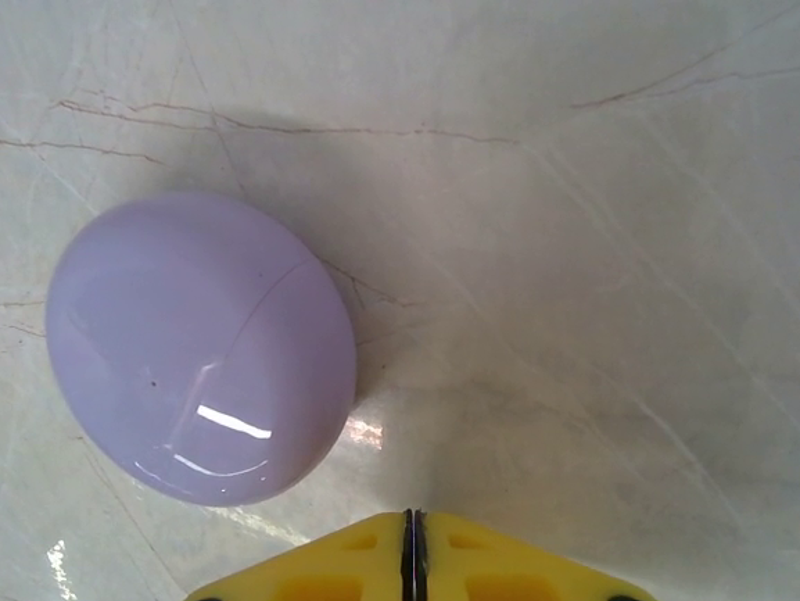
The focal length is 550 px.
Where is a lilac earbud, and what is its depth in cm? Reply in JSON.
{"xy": [203, 343], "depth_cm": 7.1}
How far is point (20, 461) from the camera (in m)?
0.125
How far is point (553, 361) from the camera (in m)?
0.081
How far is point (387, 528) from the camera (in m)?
0.081
